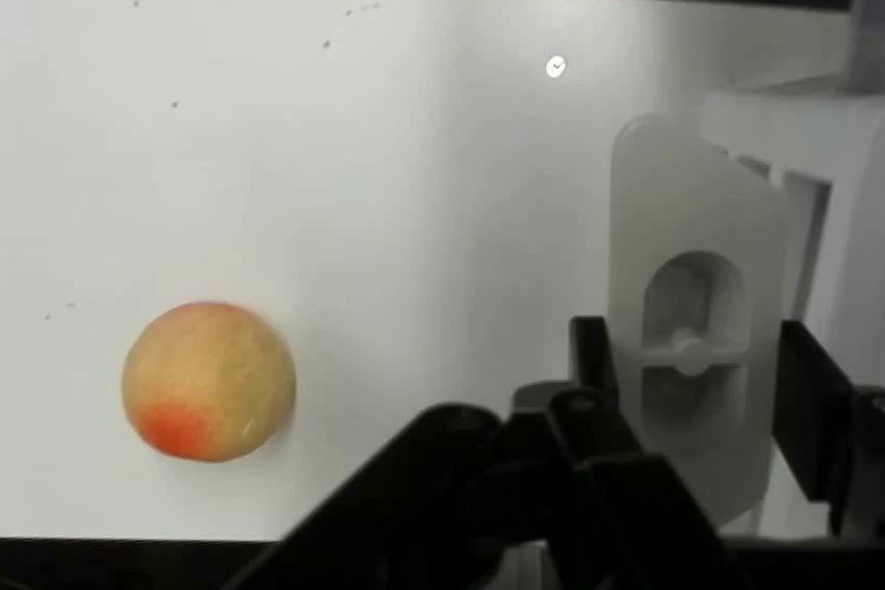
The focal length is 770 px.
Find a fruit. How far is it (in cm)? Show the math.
Position in the image: (210, 375)
Endpoints: (208, 302), (208, 460)
Size in the image = 460 - 302 = 158 px
Actual size ≈ 7.1 cm
Distance = focal length · actual size / size in the image = 770 · 7.1 / 158 = 34.6 cm
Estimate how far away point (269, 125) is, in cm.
36.6
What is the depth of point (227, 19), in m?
0.351
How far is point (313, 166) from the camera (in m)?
0.374
